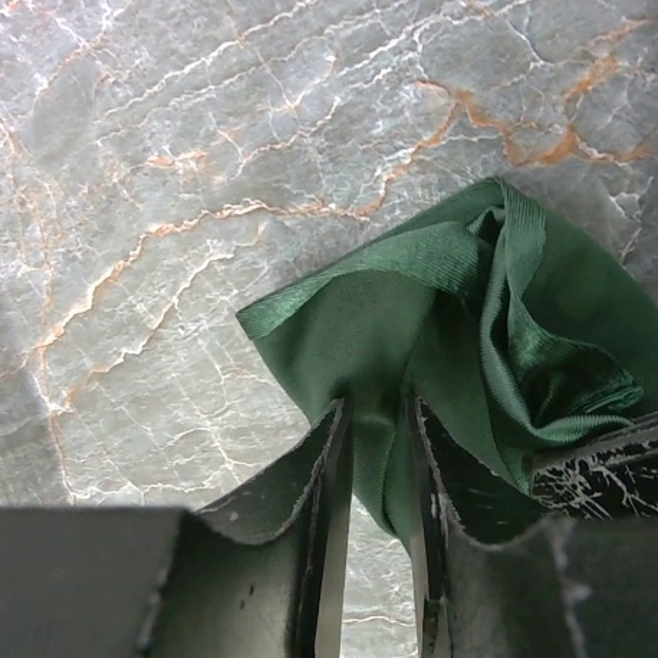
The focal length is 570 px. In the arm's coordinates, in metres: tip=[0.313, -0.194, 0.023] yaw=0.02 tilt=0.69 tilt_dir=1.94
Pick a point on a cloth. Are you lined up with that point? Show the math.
Cloth: at (486, 306)
Going straight down, the gripper lands at: (378, 411)
Offset right in the picture ≈ 0.028 m
Offset up in the picture ≈ 0.030 m
Picture right, in the arm's axes = (cos(yaw), sin(yaw)) = (cos(0.02), sin(0.02)) = (1.000, 0.020)
Picture up, in the arm's axes = (-sin(yaw), cos(yaw)) = (-0.020, 1.000)
Move = offset right · picture right + offset up · picture up = 0.028 · (1.000, 0.020) + 0.030 · (-0.020, 1.000) = (0.027, 0.031) m
Goal = tip + move = (0.313, -0.194) + (0.027, 0.031) = (0.340, -0.163) m
Length of the move = √(0.027² + 0.031²) = 0.041 m
Lined up (within 0.02 m)? 0.041 ≥ 0.02, so no
